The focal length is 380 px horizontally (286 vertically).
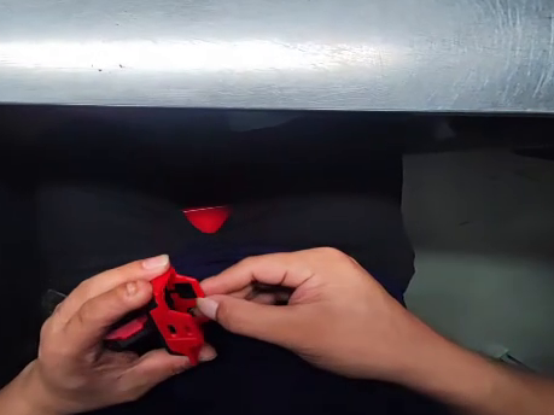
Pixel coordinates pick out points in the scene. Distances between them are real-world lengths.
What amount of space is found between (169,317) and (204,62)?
0.631ft

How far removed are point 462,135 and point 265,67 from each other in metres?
1.007

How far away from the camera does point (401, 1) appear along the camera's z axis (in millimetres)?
235

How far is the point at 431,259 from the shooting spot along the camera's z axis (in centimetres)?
124.9

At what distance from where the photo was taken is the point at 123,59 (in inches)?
8.19

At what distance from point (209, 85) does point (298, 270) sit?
0.489 ft

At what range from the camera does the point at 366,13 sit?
0.232 meters

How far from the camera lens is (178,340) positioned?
202 mm

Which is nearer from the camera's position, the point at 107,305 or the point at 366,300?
the point at 107,305

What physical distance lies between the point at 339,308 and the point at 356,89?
0.161m

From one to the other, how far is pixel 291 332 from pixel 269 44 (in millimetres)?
208

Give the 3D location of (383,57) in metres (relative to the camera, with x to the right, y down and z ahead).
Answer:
(0.059, -0.116, 0.240)

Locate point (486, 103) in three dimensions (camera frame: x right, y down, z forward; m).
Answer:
(0.117, -0.081, 0.259)

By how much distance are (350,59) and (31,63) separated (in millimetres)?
193

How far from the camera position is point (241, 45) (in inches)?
8.69

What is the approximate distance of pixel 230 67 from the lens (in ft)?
0.731

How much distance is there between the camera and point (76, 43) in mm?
200

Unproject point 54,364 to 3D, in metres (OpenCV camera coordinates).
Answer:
(-0.117, 0.113, 0.189)

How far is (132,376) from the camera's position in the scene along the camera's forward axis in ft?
0.694

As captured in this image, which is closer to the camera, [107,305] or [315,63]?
[107,305]
